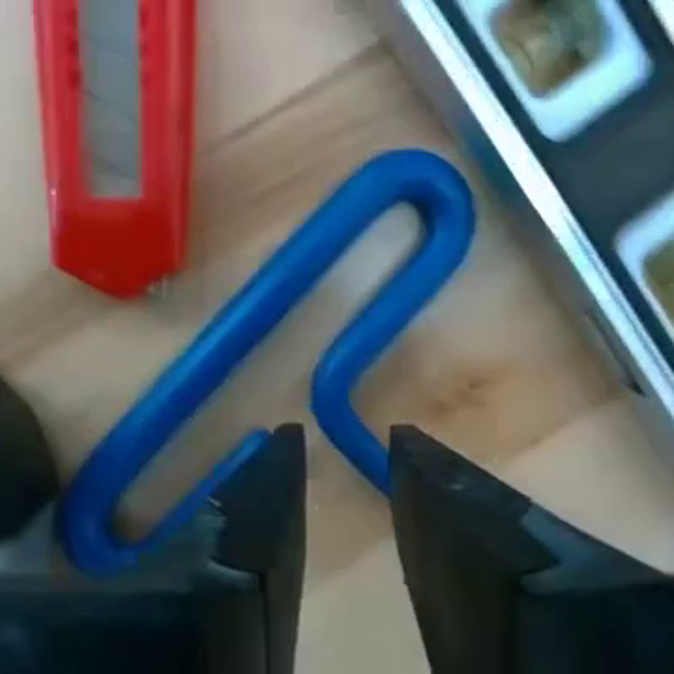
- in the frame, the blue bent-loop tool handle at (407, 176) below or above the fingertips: above
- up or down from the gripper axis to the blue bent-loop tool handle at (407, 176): up
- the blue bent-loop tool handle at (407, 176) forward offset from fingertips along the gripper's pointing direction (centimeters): 1.9
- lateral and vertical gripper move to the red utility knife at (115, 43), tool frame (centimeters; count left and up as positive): +4.1, +6.8
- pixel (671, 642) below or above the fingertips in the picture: below
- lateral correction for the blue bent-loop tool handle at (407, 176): right
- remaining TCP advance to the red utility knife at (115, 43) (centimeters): 1.9
